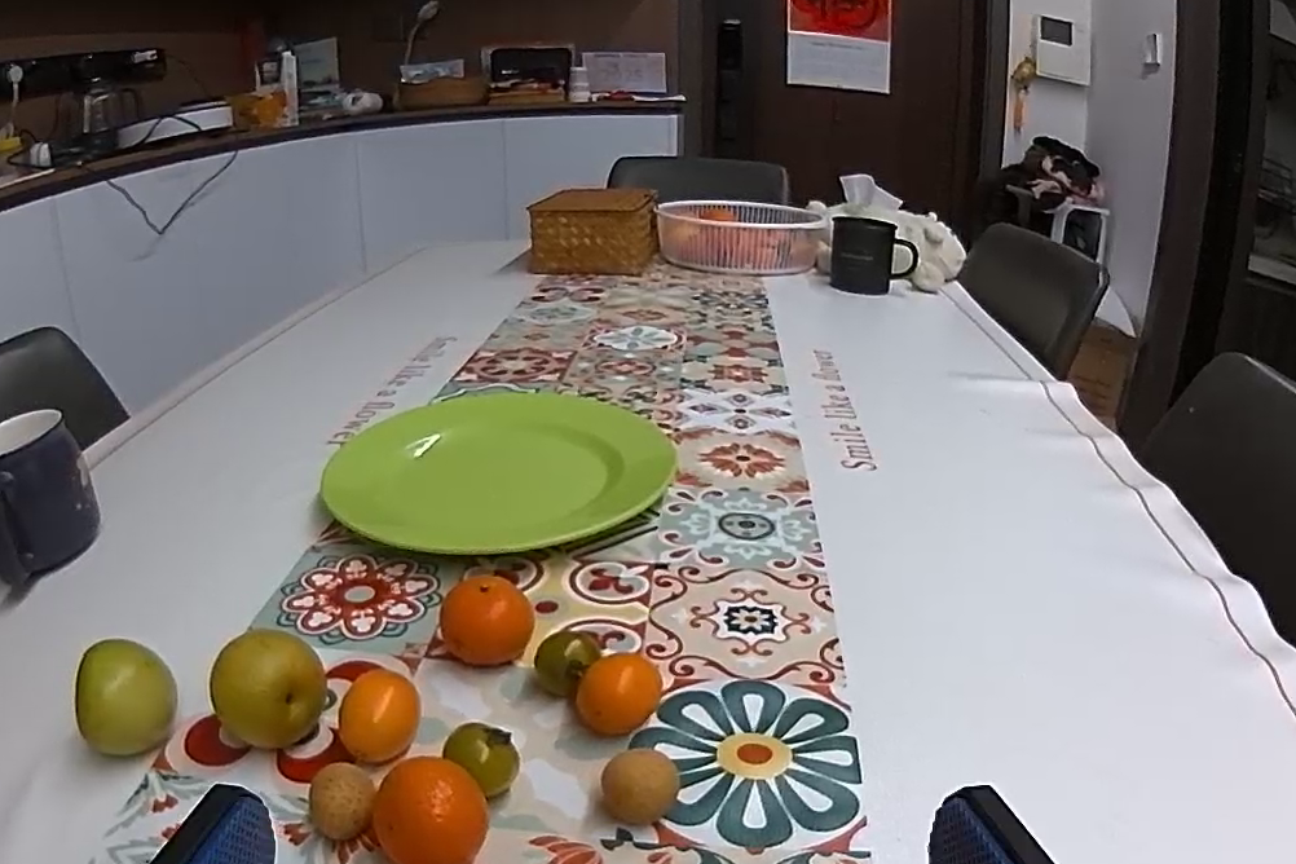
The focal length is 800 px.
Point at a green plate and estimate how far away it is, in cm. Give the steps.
Position in the image: (486, 471)
Edges: (322, 487), (675, 458)
Span in pixels = sqrt((675 - 322)^2 + (487 - 458)^2) = 354 px
True span ≈ 22.0 cm
Distance from the camera = focal length * true span / span in pixels = 800 * 22.0 / 354 = 49.7 cm
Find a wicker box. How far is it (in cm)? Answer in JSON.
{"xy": [587, 232], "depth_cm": 102.5}
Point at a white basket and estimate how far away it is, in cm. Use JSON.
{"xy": [745, 237], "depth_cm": 102.8}
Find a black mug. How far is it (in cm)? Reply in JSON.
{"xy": [34, 511], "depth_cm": 40.4}
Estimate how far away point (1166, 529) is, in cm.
45.6
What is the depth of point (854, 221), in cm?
96.8
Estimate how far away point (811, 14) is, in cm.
202.8
